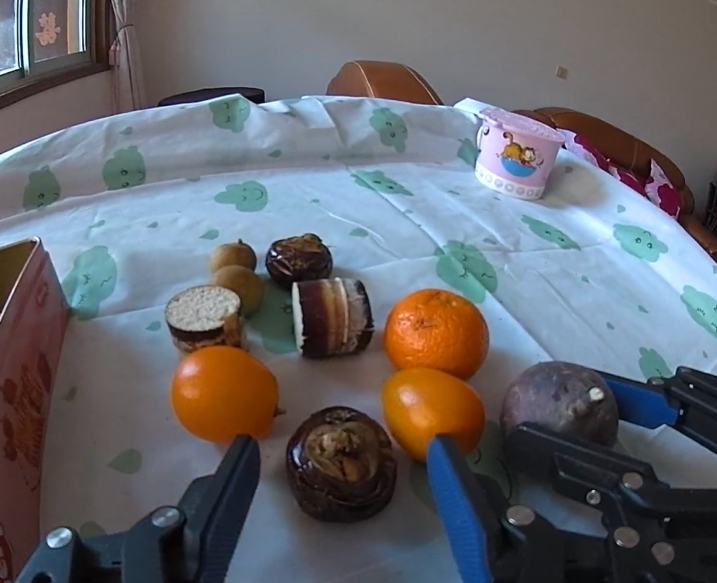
Input: How far back from the lens is the surface at (240, 500)? Answer in millimeters. Reply in plain English.
Output: Maybe 84 mm.
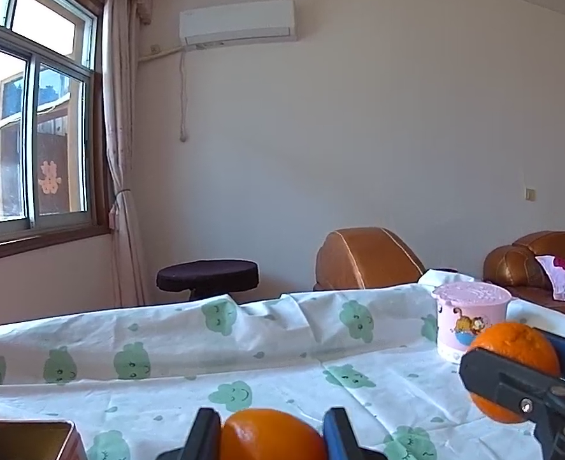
Input: How far back from the lens is the surface at (125, 143)? Answer in millimeters. Reply in plain English.
Output: Maybe 2284 mm.
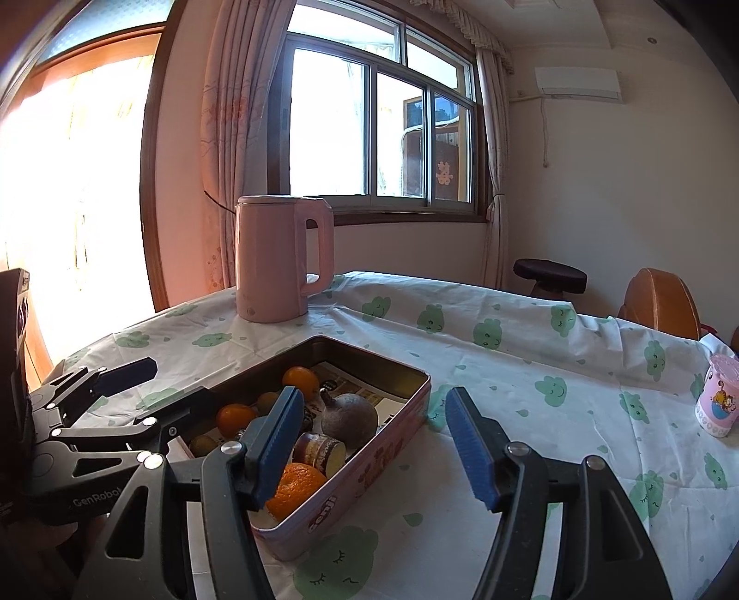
Input: How far back from the lens is the surface at (458, 219)? Answer in millimeters. Reply in plain English.
Output: Maybe 1931 mm.
